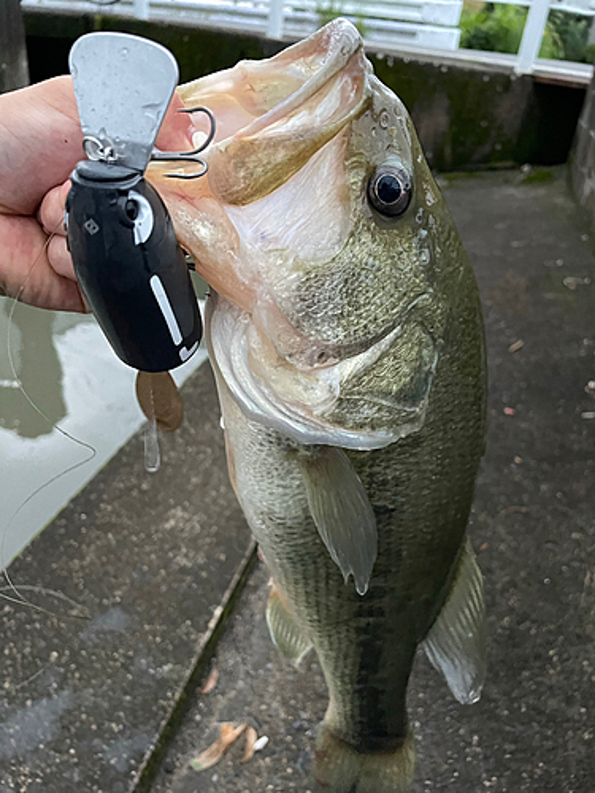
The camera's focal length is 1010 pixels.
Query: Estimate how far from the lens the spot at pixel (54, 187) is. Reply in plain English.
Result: 36.7 cm.
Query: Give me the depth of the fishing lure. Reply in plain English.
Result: Somewhere near 26.6 cm.
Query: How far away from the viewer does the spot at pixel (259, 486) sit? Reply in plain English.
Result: The depth is 37.2 cm.
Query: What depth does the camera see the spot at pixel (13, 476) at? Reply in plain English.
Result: The depth is 36.9 cm.
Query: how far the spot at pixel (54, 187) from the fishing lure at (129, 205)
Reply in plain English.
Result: Around 11.3 cm.
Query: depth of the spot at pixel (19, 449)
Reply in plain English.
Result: It's about 37.4 cm away.
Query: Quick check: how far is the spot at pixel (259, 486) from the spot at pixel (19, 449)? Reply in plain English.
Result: Looks like 9.0 cm.
